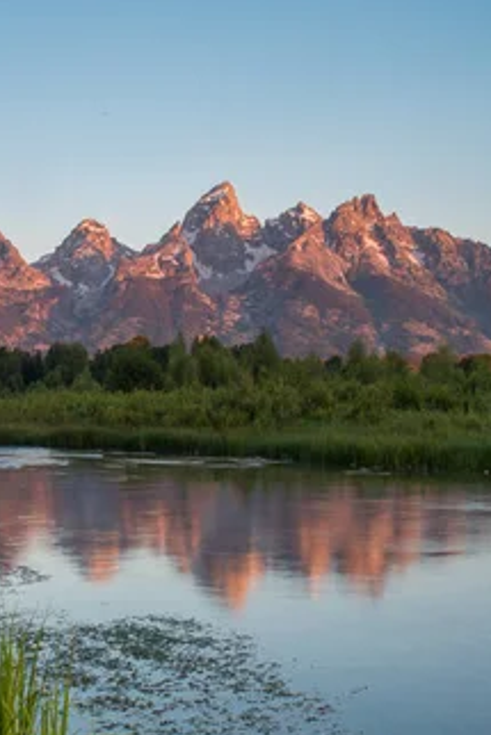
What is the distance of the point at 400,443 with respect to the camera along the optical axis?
102ft

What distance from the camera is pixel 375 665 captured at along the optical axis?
9.84 m

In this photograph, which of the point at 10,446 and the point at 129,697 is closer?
the point at 129,697

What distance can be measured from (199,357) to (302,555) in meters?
45.9

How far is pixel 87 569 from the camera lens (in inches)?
592

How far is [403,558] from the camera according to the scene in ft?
52.1

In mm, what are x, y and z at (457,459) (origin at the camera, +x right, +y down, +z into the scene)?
(5577, 2459, 29840)

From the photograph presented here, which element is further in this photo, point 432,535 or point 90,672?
point 432,535

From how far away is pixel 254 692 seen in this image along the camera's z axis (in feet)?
28.8

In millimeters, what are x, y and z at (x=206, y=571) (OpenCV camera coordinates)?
(-522, 2758, 14974)

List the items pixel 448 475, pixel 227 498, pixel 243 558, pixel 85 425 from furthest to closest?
pixel 85 425, pixel 448 475, pixel 227 498, pixel 243 558

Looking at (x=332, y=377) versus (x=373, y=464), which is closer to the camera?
(x=373, y=464)

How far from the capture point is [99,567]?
1522 centimetres

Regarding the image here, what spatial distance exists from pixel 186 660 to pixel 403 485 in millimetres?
17229

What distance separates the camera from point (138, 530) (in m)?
18.9

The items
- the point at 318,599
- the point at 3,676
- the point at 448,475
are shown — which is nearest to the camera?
the point at 3,676

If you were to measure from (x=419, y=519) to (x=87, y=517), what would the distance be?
6.14 metres

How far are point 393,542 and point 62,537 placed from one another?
17.7 feet

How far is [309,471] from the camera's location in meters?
30.9

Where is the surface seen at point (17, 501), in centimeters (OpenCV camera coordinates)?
(-501, 294, 2421)

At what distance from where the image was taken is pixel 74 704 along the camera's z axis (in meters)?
8.22

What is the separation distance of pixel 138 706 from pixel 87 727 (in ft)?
2.06

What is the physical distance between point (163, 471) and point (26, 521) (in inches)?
446
